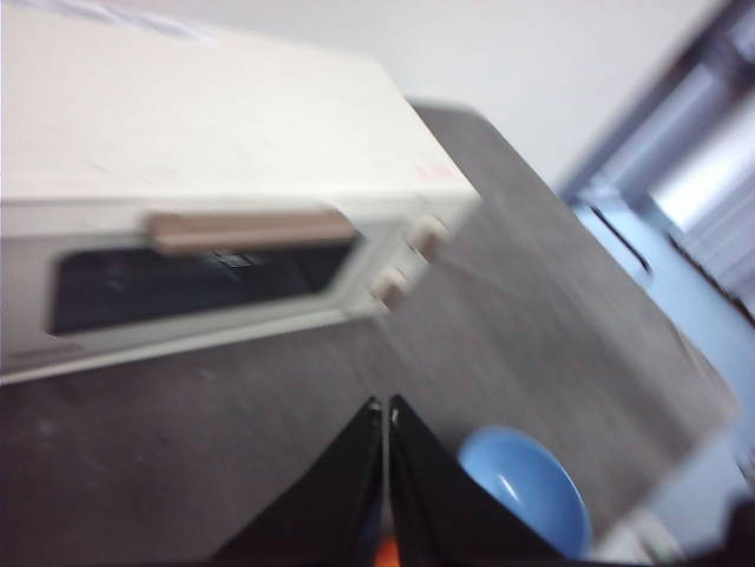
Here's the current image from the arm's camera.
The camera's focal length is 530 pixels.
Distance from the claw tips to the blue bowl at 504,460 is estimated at 43.0 cm.
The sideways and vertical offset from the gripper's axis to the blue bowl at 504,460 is 11.4 cm to the right and 27.1 cm down.
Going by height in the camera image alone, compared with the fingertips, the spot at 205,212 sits higher.
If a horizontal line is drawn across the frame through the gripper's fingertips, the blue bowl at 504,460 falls below it.
